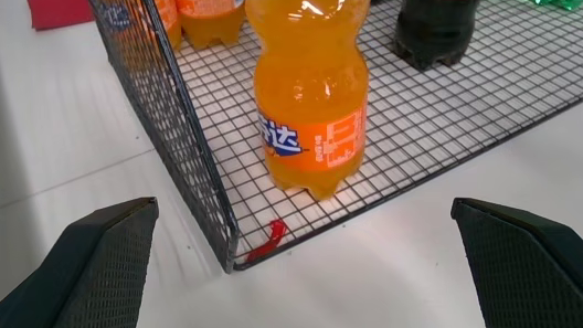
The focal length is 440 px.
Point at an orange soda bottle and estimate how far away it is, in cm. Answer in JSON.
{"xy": [307, 2], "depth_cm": 19.4}
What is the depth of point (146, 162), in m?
0.309
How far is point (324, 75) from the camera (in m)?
0.218
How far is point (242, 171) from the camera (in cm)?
29.7
